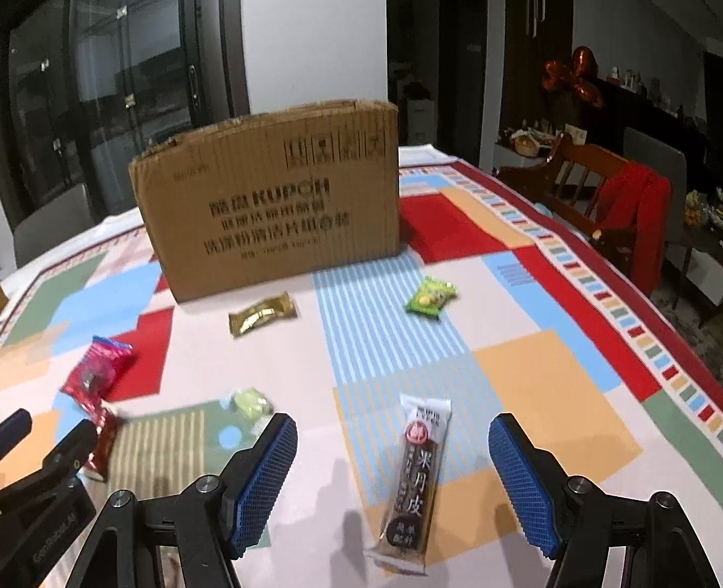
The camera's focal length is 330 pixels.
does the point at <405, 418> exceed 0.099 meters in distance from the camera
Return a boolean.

true

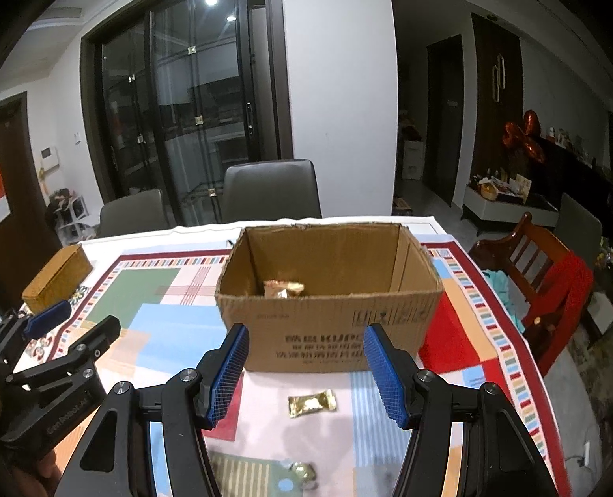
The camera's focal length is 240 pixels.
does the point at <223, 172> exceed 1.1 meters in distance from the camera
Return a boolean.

true

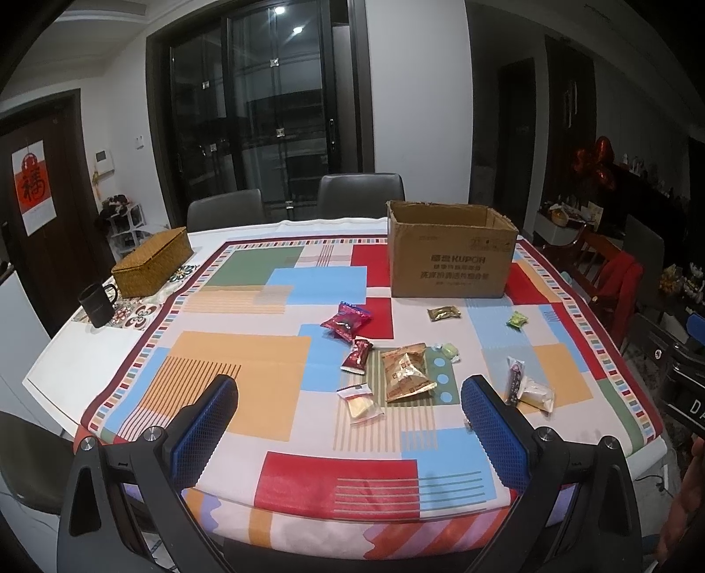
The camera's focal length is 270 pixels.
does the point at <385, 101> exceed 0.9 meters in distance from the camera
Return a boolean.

true

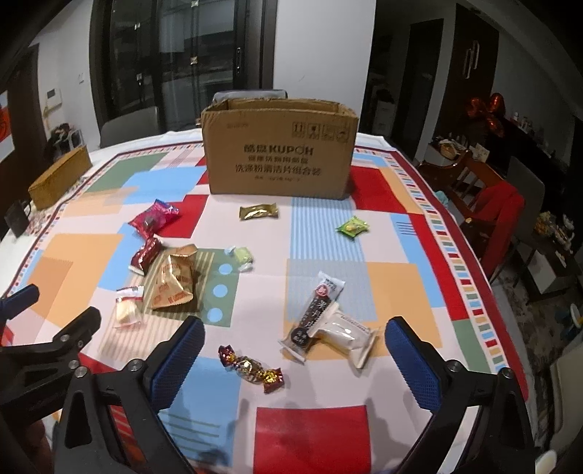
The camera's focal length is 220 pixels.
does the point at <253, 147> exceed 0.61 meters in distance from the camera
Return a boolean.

false

